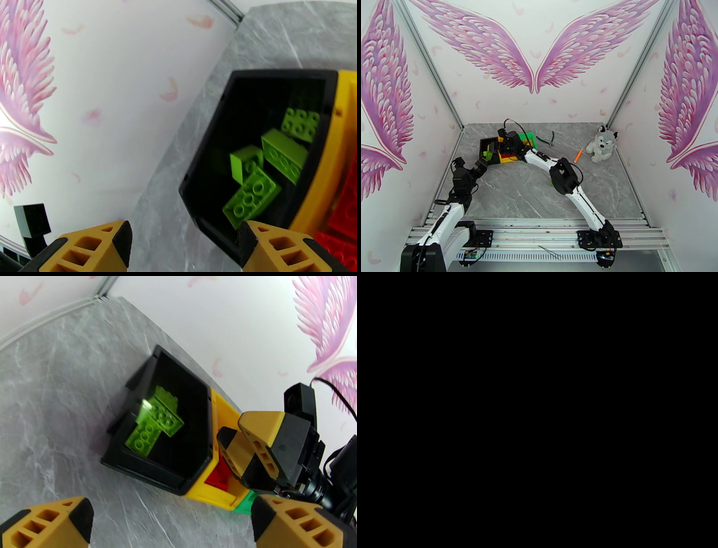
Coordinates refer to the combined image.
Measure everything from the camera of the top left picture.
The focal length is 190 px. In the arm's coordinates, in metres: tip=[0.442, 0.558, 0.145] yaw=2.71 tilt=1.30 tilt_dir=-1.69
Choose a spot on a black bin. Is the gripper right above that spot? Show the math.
Black bin: at (207, 134)
Going straight down, the gripper lands at: (277, 235)
Error right in the image ~ -0.018 m
Error up in the image ~ 0.101 m
Image right, in the arm's axes = (cos(yaw), sin(yaw)) = (cos(2.71), sin(2.71)) = (-0.908, 0.418)
Image up, in the arm's axes = (-sin(yaw), cos(yaw)) = (-0.418, -0.908)
Move = error right * image right + error up * image up = -0.018 * (-0.908, 0.418) + 0.101 * (-0.418, -0.908) = (-0.026, -0.099) m
Target = tip + move = (0.442, 0.558) + (-0.026, -0.099) = (0.416, 0.459) m
Distance to move = sqrt((-0.026)**2 + (-0.099)**2) = 0.102 m
Lined up (within 0.02 m)? 0.102 >= 0.02, so no
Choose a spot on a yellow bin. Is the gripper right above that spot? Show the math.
Yellow bin: at (332, 148)
Going straight down, the gripper lands at: (277, 235)
Error right in the image ~ 0.081 m
Error up in the image ~ 0.028 m
Image right, in the arm's axes = (cos(yaw), sin(yaw)) = (cos(2.71), sin(2.71)) = (-0.908, 0.418)
Image up, in the arm's axes = (-sin(yaw), cos(yaw)) = (-0.418, -0.908)
Move = error right * image right + error up * image up = 0.081 * (-0.908, 0.418) + 0.028 * (-0.418, -0.908) = (-0.085, 0.008) m
Target = tip + move = (0.442, 0.558) + (-0.085, 0.008) = (0.357, 0.566) m
Distance to move = sqrt((-0.085)**2 + 0.008**2) = 0.085 m
Lined up (within 0.02 m)? 0.085 >= 0.02, so no
